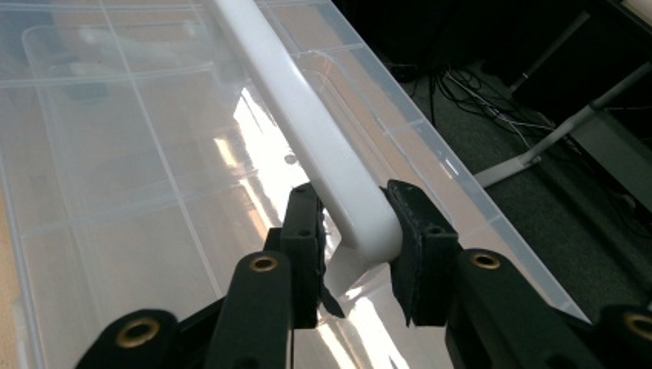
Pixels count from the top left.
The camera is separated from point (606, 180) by 5.4ft.
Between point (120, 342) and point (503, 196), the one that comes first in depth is point (120, 342).
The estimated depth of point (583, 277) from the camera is 4.3ft.
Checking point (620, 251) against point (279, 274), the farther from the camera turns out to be point (620, 251).
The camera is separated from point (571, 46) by 5.1ft.
